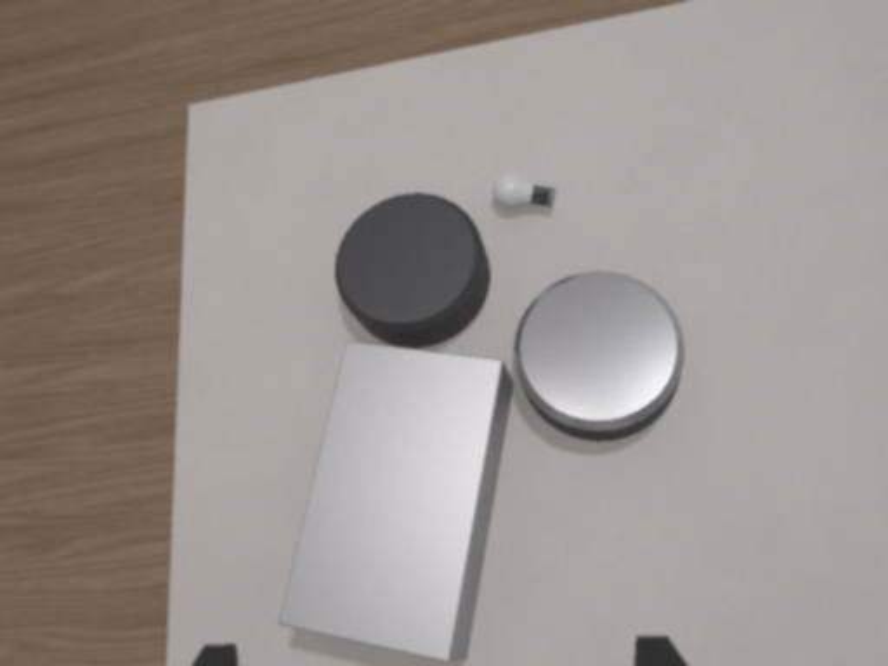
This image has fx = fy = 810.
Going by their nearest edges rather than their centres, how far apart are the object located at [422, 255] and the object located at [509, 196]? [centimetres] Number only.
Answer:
2.1
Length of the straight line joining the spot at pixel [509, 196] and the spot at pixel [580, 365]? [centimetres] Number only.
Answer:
11.5
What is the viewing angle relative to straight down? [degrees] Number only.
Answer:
23
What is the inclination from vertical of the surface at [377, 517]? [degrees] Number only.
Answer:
90
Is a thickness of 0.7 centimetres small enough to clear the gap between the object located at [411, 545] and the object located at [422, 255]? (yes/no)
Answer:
yes
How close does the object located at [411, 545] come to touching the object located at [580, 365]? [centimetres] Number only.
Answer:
0.4
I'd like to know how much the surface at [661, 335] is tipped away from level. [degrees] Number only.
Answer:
0
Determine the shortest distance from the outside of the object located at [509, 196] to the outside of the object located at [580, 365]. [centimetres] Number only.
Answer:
5.4
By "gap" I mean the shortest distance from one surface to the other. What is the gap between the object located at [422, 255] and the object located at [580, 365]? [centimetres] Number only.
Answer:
3.0
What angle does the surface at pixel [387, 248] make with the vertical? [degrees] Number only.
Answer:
90
